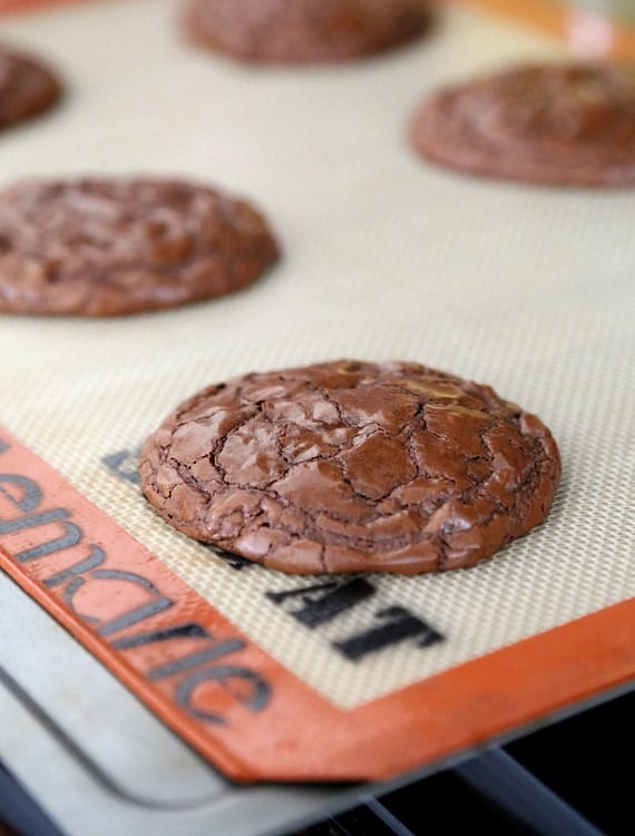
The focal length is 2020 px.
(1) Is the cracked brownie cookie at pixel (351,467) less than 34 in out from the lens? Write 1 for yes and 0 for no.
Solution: 1
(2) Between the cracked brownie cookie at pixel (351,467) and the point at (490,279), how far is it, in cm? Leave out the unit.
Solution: 14.7
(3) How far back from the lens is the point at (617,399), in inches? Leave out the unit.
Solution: 18.1
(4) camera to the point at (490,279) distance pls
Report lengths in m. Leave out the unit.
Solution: 0.529
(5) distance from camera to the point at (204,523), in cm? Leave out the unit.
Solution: 39.6
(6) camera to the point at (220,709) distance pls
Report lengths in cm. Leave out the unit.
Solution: 35.0
